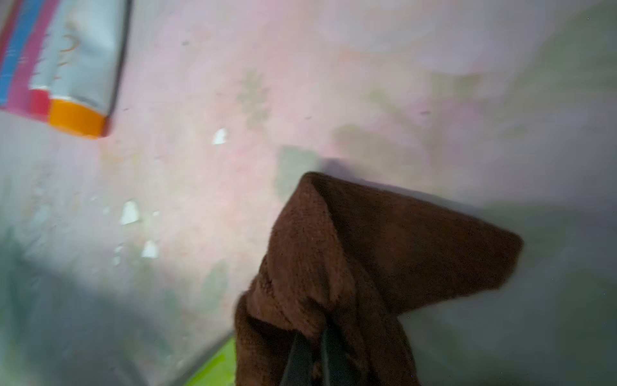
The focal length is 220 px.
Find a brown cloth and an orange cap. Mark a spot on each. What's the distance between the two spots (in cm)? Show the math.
Brown cloth: at (371, 253), depth: about 9.4 cm
Orange cap: at (74, 118), depth: about 16.7 cm
Gap across the image: about 22.4 cm
Depth gap = 16.7 - 9.4 = 7.3 cm
Total distance = sqrt(gap across the image^2 + depth gap^2) = sqrt(22.4^2 + 7.3^2) = 23.6 cm
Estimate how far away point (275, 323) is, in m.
0.089
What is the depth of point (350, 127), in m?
0.106
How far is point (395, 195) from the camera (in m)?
0.094
